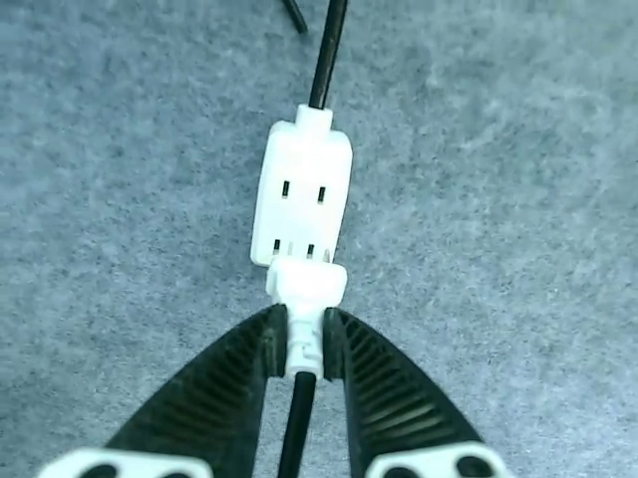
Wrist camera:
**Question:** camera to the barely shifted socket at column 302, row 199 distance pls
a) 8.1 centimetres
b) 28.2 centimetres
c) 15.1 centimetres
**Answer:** c

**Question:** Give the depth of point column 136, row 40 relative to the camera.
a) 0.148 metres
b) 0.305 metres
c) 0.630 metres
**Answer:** a

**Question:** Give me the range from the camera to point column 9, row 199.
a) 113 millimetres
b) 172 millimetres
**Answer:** b

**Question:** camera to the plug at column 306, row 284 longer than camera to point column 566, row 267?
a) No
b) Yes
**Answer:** a

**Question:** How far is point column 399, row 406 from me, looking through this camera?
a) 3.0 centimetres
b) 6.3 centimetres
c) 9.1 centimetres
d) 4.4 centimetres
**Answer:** c

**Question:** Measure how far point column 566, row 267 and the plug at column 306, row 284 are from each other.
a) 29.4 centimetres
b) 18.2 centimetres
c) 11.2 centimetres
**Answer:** c

